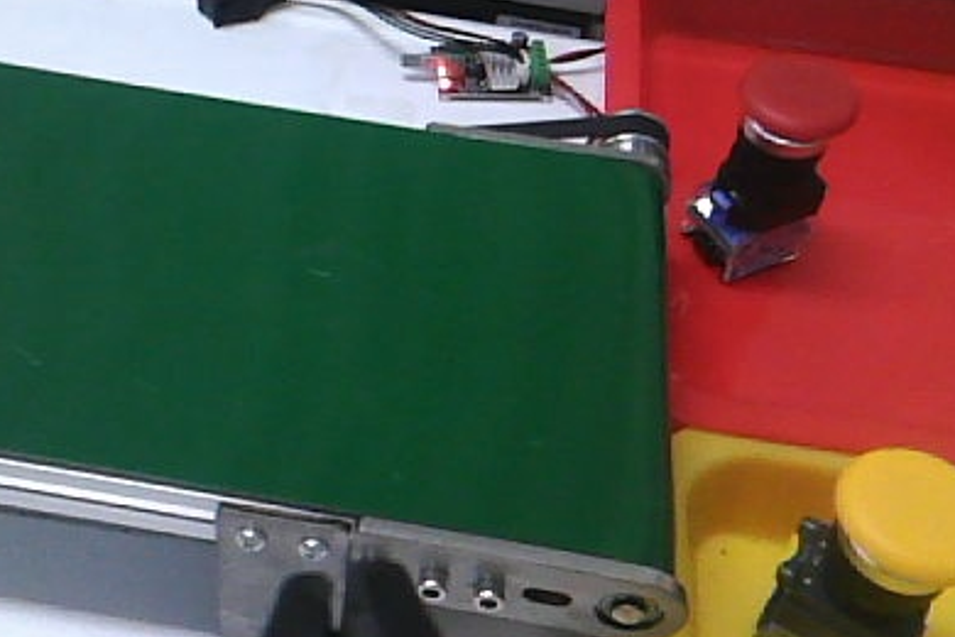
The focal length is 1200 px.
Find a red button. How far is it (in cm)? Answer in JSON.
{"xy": [799, 99], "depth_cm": 39.0}
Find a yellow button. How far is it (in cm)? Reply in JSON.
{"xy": [919, 527], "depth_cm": 28.6}
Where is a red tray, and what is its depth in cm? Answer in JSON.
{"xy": [946, 319], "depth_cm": 43.5}
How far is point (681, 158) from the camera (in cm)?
48.5
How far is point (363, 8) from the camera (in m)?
0.549
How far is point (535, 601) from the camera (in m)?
0.292
